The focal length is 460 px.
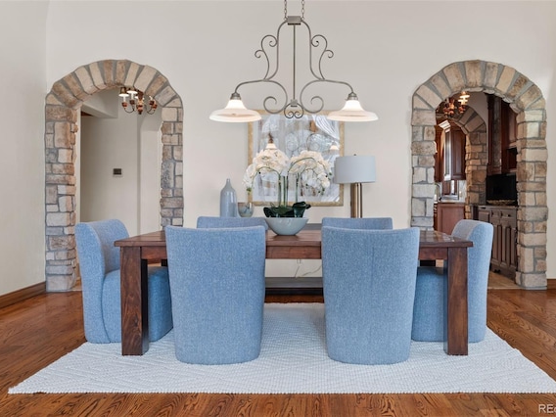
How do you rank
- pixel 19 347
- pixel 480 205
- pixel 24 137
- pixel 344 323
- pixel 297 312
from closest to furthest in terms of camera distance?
pixel 344 323, pixel 19 347, pixel 297 312, pixel 24 137, pixel 480 205

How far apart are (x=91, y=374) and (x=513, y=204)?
5612mm

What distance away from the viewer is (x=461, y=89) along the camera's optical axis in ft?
16.2

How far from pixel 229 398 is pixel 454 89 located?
4.11m

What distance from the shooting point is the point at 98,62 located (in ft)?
16.5

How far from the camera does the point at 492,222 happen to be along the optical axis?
608cm

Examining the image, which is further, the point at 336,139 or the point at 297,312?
the point at 336,139

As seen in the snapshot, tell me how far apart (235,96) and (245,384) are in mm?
1924

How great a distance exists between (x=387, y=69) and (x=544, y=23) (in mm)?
1775

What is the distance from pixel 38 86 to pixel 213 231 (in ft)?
11.7

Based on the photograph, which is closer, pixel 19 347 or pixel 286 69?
pixel 19 347

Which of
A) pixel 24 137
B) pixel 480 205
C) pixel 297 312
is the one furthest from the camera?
pixel 480 205

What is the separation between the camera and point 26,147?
15.5 feet

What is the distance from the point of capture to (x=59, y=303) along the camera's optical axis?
4.39 metres

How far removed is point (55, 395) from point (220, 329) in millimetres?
843

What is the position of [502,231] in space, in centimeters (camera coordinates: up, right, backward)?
(-29, 283, -573)

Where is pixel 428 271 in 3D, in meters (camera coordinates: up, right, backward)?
(-0.42, 1.01, -3.06)

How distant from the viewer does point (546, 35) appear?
4937mm

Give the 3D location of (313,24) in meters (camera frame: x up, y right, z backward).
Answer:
(2.00, 0.39, -5.02)

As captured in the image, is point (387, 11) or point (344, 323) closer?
point (344, 323)

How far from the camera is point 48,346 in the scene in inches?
120

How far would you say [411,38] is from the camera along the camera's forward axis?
4983mm

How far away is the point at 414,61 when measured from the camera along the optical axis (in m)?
4.98
